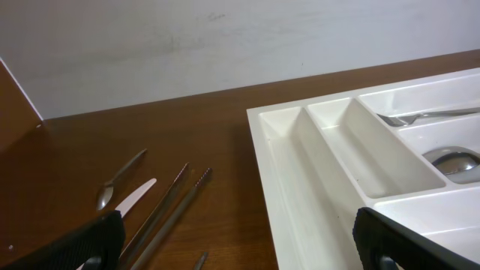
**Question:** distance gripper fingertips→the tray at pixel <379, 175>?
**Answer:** The gap is 286 millimeters.

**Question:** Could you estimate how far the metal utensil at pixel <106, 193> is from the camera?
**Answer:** That's 357 millimeters.

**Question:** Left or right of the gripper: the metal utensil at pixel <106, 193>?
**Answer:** For the metal utensil at pixel <106, 193>, it's left.

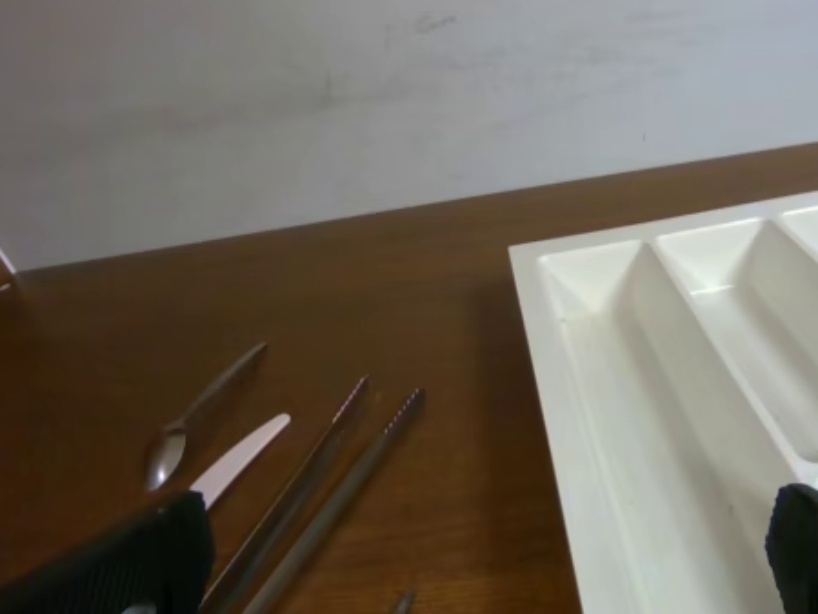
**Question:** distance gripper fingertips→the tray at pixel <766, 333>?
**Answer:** The gap is 329 millimeters.

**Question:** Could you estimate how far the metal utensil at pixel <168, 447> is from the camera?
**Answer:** That's 359 millimeters.

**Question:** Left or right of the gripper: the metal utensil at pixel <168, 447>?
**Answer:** For the metal utensil at pixel <168, 447>, it's left.

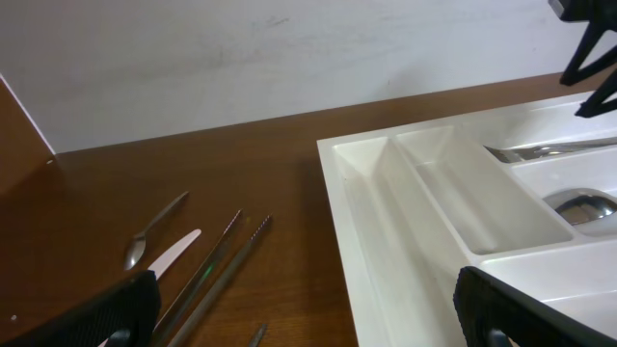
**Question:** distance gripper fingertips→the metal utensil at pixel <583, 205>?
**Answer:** The gap is 342 millimeters.

